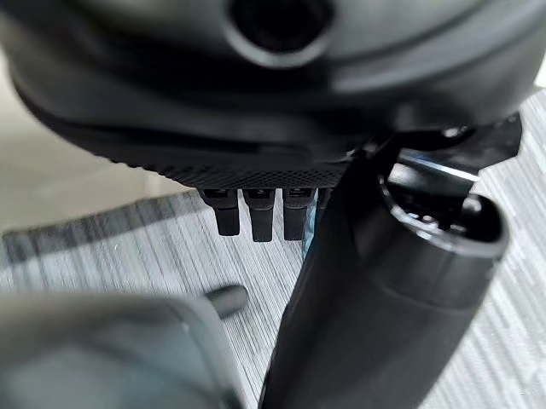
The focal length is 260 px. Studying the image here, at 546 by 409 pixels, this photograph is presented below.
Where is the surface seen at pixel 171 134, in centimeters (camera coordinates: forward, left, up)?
(6.0, 2.6, 1.9)

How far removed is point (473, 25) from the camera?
0.134 feet

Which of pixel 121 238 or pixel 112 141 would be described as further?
pixel 121 238

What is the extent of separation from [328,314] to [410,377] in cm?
2.4

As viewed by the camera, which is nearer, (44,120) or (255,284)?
(44,120)

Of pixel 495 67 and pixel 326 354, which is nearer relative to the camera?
pixel 495 67

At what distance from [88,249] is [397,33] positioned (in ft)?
2.169

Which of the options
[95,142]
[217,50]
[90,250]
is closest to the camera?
[217,50]

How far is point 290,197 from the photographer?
0.124 m

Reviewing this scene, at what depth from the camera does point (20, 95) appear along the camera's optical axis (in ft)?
0.203

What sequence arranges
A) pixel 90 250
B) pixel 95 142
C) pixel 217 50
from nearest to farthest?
pixel 217 50, pixel 95 142, pixel 90 250

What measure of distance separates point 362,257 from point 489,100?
1.58 inches

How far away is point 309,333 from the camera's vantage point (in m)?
0.071

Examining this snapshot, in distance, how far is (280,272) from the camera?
2.094ft

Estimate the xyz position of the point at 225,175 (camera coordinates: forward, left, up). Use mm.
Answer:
(81, 19, 12)

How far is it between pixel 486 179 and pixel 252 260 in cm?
80.4

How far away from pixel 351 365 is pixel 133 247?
1.997ft

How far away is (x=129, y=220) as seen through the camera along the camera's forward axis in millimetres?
572

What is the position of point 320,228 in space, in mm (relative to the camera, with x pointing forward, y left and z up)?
(71, -10, -4)

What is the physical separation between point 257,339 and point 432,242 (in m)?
0.613

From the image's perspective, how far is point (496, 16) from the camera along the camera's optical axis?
0.040m

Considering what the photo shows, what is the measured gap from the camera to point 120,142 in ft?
0.207

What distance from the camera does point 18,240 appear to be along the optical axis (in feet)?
1.666
